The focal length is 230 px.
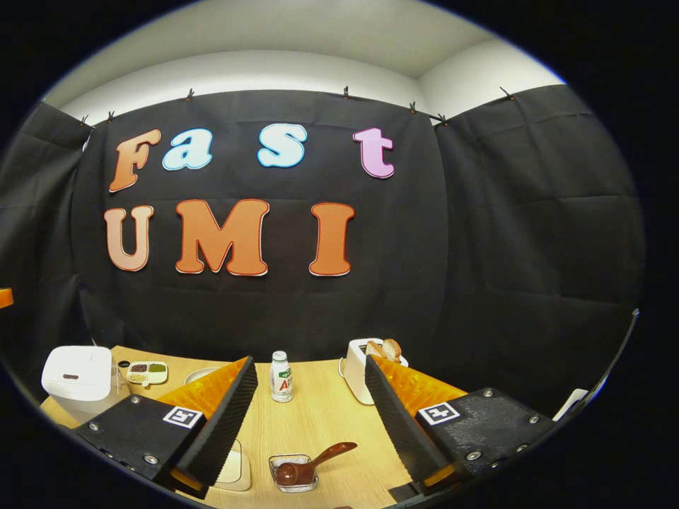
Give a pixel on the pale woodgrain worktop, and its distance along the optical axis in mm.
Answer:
[312,416], 430 mm

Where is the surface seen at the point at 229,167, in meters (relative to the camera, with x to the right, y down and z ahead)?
(-0.399, -0.378, 0.710)

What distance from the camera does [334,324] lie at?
826 millimetres

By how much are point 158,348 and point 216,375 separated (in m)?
0.988

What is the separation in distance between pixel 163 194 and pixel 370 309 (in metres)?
0.976

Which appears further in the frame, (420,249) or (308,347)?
(420,249)

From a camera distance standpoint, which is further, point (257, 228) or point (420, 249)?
point (420, 249)

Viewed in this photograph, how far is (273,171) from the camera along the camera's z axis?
754mm

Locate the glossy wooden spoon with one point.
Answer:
(308, 465)

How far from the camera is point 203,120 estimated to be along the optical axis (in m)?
0.659

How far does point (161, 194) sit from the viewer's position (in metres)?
0.645

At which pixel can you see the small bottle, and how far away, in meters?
[281,377], 0.473 meters

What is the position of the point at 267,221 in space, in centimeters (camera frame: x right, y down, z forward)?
(-24.9, -13.3, 75.3)

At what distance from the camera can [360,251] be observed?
0.848 meters

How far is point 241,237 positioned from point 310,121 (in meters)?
0.622

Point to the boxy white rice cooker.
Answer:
(78, 378)

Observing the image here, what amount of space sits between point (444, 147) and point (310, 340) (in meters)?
1.233

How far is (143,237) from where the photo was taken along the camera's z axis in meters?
0.634

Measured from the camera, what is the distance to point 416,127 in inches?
37.69

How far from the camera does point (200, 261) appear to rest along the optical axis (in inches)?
27.47
